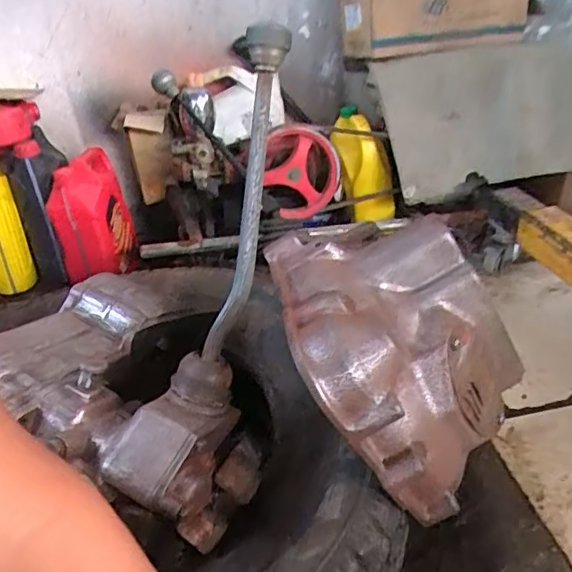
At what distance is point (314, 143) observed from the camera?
1111 millimetres

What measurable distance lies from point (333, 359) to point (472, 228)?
913mm

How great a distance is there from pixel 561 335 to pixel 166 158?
2.777 feet

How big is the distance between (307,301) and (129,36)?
3.166ft

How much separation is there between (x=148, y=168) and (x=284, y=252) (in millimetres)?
750

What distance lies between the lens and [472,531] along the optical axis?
652 mm

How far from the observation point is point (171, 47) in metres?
1.27

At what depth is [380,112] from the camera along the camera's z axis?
1.25 m

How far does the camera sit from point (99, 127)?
127.7cm

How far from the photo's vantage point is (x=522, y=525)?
2.215ft

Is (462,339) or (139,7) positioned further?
(139,7)

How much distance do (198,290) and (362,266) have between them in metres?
0.39

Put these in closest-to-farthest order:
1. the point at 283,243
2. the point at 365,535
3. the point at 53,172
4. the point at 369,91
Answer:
the point at 365,535 → the point at 283,243 → the point at 53,172 → the point at 369,91

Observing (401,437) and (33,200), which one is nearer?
(401,437)

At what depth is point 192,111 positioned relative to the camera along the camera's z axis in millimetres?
1136

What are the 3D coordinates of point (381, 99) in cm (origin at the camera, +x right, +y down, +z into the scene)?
(20.1, -39.4, 119.5)

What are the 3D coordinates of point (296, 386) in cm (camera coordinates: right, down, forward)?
(1.3, 12.8, 72.0)

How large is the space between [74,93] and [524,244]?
0.99 m

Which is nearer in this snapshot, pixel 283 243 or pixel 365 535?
pixel 365 535

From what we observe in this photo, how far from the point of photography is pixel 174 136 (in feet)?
3.96

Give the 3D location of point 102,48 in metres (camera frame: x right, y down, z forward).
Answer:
(-0.397, -0.515, 1.228)

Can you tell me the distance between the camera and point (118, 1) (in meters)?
1.18

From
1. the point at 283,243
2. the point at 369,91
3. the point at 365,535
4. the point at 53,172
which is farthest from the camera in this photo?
the point at 369,91
